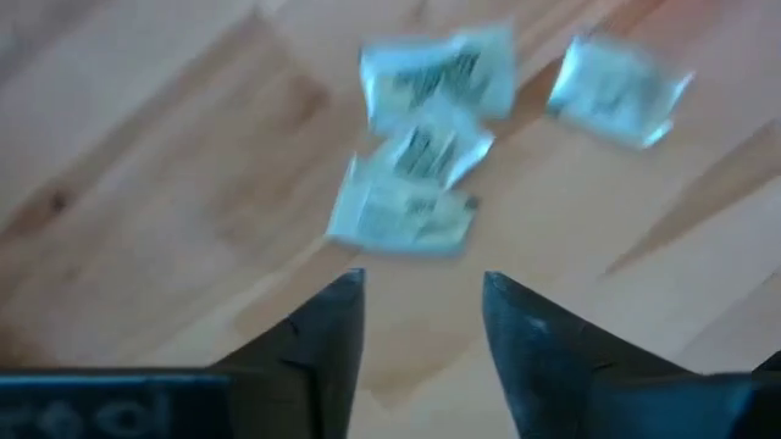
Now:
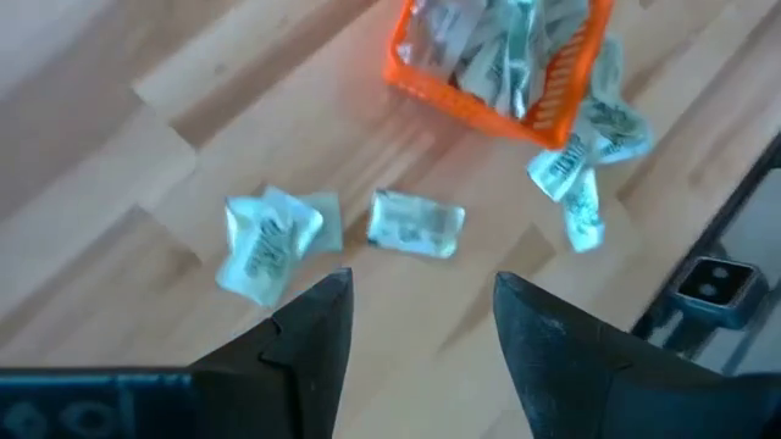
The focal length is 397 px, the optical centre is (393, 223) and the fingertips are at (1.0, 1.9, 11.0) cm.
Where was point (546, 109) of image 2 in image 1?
out of view
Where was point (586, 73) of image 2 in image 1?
out of view
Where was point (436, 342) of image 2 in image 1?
[607, 262]
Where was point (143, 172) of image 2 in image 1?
out of view
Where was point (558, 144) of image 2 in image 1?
out of view
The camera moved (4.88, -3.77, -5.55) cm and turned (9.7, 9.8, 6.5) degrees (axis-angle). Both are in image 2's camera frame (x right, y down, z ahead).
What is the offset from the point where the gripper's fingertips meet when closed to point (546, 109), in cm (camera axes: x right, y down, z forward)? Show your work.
Same point in image 1: out of view, so can't triangulate
Estimated depth ≈ 24.0 cm
Right of the camera = (x - centre x) * depth / focal length = (546 - 393) * 24.0 / 397 = 9.2 cm
Down from the camera = (y - centre y) * depth / focal length = (109 - 223) * 24.0 / 397 = -6.9 cm
From the fingertips = (right, down, depth) - fingertips = (9.2, -6.9, 24.0) - (1.0, 1.9, 11.0) = (8.2, -8.8, 13.0) cm
Would the fingertips close on that exact spot? no
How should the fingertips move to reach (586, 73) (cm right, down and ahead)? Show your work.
Same point in image 1: out of view, so can't triangulate
Estimated depth ≈ 22.9 cm
Right of the camera ≈ 11.3 cm
Down from the camera ≈ -8.7 cm
From the fingertips = (right, down, depth) - fingertips = (11.3, -8.7, 22.9) - (1.0, 1.9, 11.0) = (10.3, -10.6, 11.9) cm
Would the fingertips close on that exact spot? no
